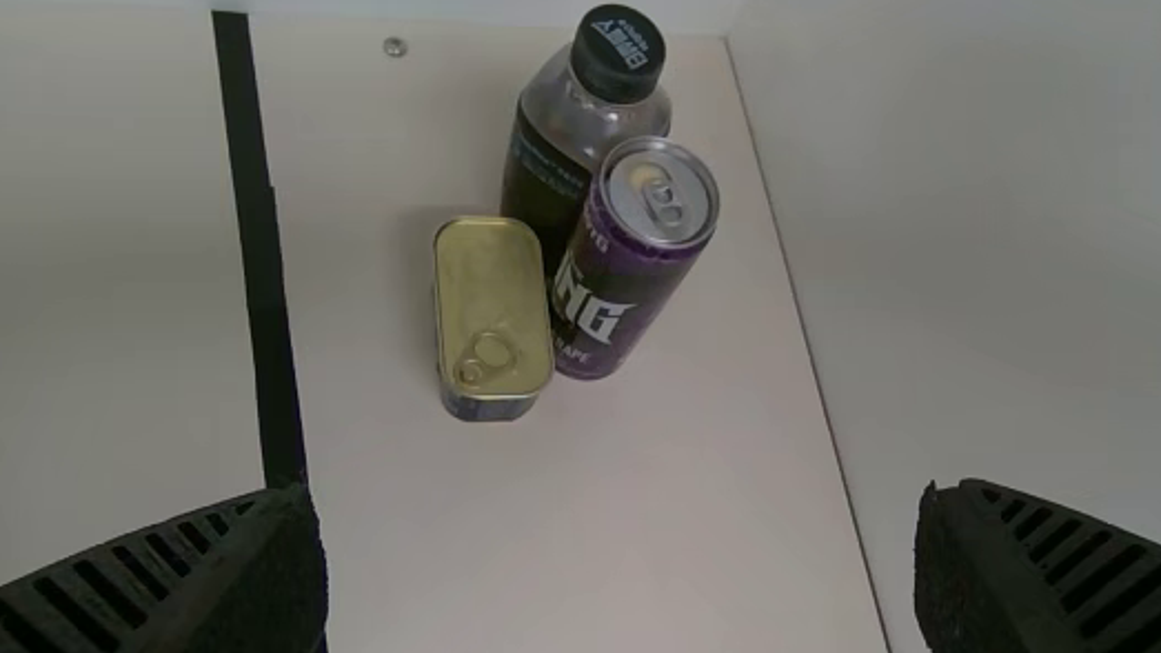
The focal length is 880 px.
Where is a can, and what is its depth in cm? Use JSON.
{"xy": [653, 198], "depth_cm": 37.2}
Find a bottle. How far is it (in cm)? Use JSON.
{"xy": [596, 96], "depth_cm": 38.4}
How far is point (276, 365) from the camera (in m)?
0.447
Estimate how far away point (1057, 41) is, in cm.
36.2
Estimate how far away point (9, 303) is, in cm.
41.5
